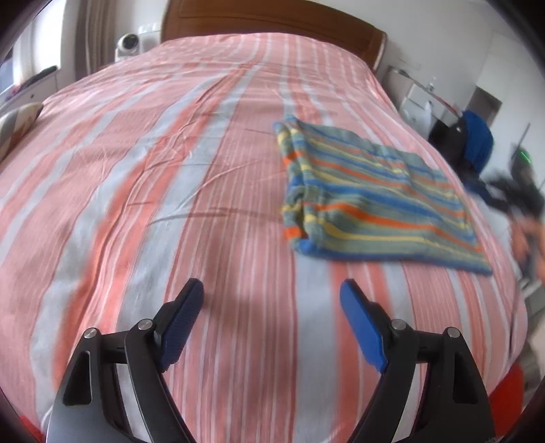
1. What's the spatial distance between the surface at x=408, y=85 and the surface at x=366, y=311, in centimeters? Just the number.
188.5
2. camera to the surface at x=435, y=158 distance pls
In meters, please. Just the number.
0.417
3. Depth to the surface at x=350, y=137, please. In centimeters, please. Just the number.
32.3
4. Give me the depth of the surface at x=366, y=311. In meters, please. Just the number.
0.081
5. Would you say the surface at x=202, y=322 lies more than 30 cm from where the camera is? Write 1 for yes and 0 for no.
0
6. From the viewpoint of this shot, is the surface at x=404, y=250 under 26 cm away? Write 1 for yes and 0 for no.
1
